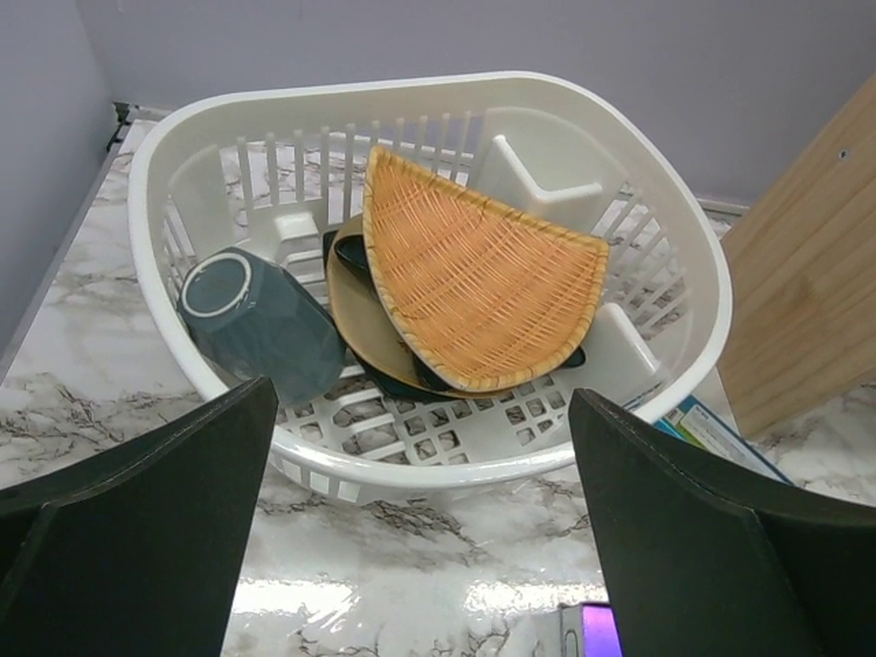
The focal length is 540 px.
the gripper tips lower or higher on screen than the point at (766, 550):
Higher.
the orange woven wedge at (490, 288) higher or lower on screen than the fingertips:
Higher.
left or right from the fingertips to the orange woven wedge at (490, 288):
Right.
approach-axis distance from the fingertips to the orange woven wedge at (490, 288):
24.6 cm.
